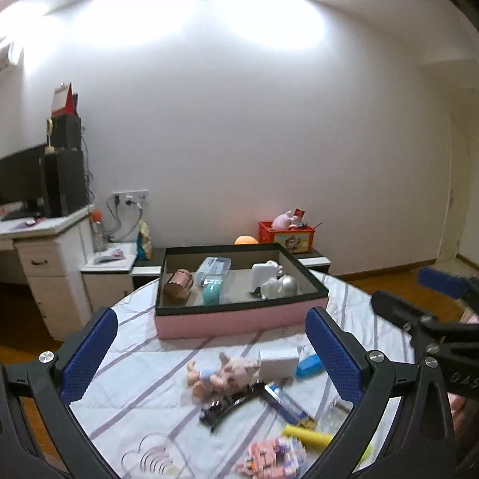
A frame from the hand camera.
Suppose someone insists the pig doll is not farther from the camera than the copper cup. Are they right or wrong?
right
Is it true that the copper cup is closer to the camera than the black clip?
no
